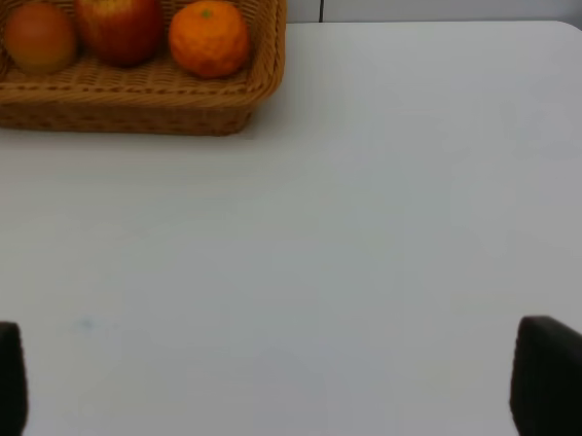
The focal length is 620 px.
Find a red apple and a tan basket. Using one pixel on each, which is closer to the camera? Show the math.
Red apple: at (116, 6), depth ≈ 56.7 cm
Tan basket: at (153, 97), depth ≈ 50.2 cm
Depths: 50.2 < 56.7
Closer: tan basket
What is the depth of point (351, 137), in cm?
56.6
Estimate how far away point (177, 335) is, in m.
0.430
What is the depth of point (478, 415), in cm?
39.5
